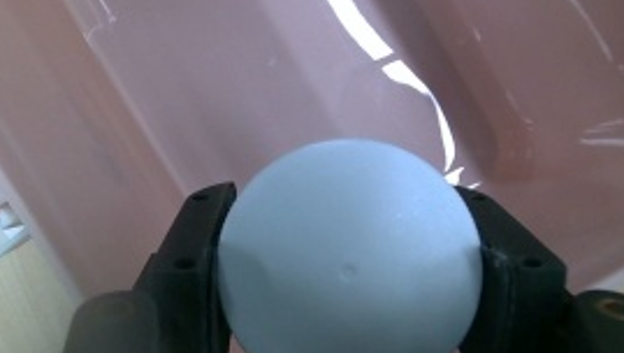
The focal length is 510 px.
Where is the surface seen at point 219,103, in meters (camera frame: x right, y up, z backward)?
(-0.045, 0.035, -0.241)

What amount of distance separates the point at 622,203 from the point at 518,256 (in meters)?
0.094

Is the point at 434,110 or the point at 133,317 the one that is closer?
the point at 133,317

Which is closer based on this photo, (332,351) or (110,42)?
(332,351)

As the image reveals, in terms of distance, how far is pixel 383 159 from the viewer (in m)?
0.085

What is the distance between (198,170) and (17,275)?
10.8 cm

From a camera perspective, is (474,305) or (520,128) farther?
(520,128)

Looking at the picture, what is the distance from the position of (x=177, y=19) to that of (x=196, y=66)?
2.3 centimetres

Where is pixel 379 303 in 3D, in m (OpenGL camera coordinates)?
(0.010, -0.020, -0.078)

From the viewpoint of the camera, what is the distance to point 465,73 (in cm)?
24.2

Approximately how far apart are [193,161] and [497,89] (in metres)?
0.149

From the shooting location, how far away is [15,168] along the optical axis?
0.123 m

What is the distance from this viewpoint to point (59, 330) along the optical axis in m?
0.248

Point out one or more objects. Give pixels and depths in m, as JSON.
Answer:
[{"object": "pale blue-grey ball", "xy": [346, 268], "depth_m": 0.079}, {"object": "open pink box", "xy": [608, 228], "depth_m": 0.145}]

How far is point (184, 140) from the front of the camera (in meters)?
0.243

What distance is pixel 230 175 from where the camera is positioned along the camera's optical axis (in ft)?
0.801

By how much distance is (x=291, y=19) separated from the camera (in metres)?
0.239

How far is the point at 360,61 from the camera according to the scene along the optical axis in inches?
9.50
